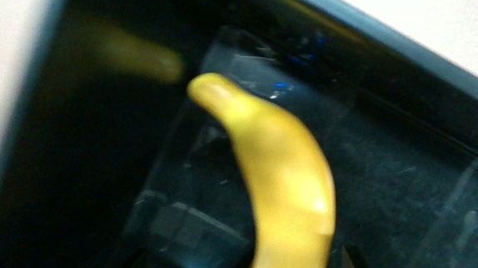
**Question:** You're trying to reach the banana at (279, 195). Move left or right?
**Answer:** Right, as far as I can tell.

